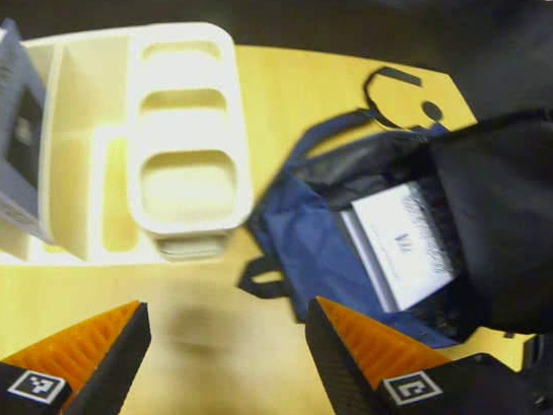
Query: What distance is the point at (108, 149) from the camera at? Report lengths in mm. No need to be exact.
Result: 383mm
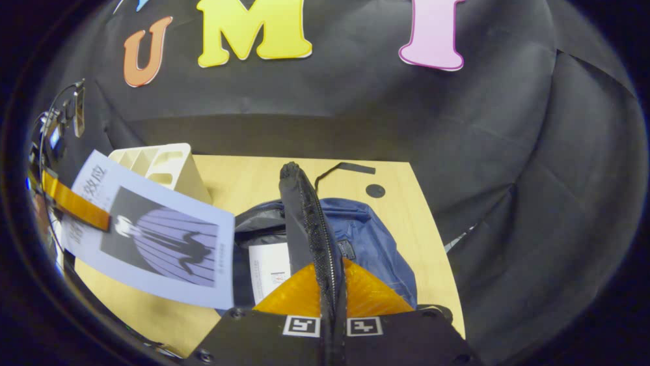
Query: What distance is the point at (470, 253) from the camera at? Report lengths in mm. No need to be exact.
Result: 749mm
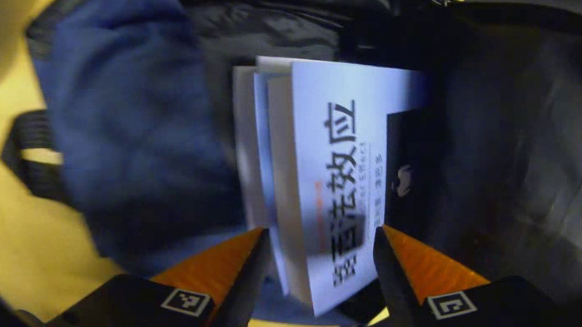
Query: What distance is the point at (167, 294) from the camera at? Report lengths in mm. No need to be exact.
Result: 72mm
